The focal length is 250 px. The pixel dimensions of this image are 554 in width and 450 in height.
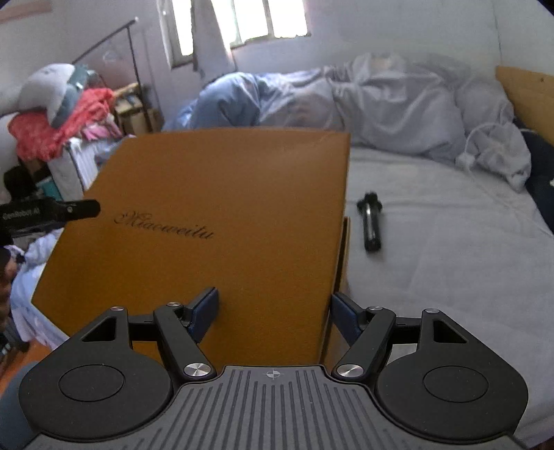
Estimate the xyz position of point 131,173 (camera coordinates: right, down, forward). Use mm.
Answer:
(-124, -51, 197)

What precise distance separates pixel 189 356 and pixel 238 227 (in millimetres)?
96

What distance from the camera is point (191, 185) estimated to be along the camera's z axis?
176 millimetres

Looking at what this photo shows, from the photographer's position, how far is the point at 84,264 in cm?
15.6

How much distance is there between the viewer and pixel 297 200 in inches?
6.11

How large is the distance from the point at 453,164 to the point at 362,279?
0.536 metres

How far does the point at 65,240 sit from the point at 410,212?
1.723 ft

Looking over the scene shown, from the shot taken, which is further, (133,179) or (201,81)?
(201,81)

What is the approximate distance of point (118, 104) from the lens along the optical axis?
43.60 inches

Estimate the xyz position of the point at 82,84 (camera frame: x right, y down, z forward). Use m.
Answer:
(-0.951, -0.732, 0.864)

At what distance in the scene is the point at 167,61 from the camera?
119.2cm

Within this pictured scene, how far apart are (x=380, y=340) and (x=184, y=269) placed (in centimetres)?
11.2

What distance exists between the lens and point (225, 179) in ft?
0.566

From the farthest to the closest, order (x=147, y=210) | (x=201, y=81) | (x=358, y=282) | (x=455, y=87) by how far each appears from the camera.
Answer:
(x=201, y=81) → (x=455, y=87) → (x=358, y=282) → (x=147, y=210)

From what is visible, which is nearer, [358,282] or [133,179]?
[133,179]

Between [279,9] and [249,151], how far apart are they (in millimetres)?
1349

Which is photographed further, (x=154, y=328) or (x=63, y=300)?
(x=63, y=300)

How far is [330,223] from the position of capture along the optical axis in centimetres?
14.4

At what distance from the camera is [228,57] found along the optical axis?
3.542ft

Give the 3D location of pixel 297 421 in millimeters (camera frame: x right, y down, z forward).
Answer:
(4, 37, 41)

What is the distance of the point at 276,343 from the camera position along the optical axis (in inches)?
4.57

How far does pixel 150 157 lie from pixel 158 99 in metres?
1.515

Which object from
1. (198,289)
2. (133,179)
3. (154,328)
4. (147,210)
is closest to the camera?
(154,328)
